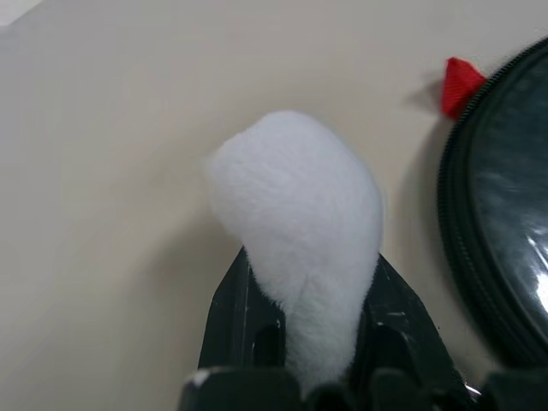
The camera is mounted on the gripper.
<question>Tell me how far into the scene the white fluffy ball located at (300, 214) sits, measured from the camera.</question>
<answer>around 63 millimeters</answer>
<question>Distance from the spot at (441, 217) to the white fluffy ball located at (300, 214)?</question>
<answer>around 80 millimeters</answer>
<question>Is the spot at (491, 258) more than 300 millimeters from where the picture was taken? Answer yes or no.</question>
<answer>no</answer>
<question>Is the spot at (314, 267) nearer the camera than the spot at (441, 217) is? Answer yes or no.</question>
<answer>yes</answer>
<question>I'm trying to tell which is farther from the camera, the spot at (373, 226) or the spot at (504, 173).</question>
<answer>the spot at (504, 173)</answer>
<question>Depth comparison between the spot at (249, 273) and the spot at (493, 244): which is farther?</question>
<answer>the spot at (493, 244)</answer>
